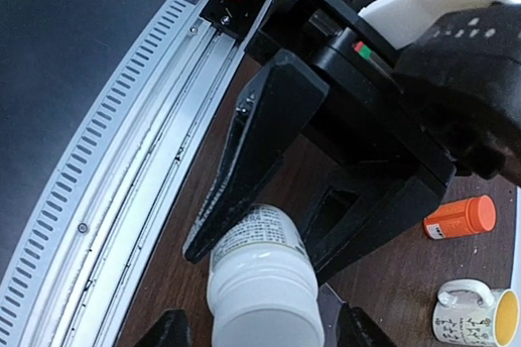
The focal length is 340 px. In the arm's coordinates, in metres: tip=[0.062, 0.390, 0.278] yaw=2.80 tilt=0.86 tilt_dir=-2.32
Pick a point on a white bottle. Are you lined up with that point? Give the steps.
White bottle: at (263, 283)
Going straight down, the gripper lands at: (263, 326)
Error right in the picture ≈ -0.007 m
Error up in the picture ≈ 0.014 m
Picture right, in the arm's axes = (cos(yaw), sin(yaw)) = (cos(2.80), sin(2.80)) = (-0.942, 0.335)
Picture up, in the arm's axes = (-sin(yaw), cos(yaw)) = (-0.335, -0.942)
Move = error right * picture right + error up * picture up = -0.007 * (-0.942, 0.335) + 0.014 * (-0.335, -0.942) = (0.002, -0.016) m
Target = tip + move = (0.062, 0.390) + (0.002, -0.016) = (0.064, 0.374) m
Length of the move = sqrt(0.002^2 + (-0.016)^2) = 0.016 m
Lined up (within 0.02 m)? 0.016 < 0.02, so yes
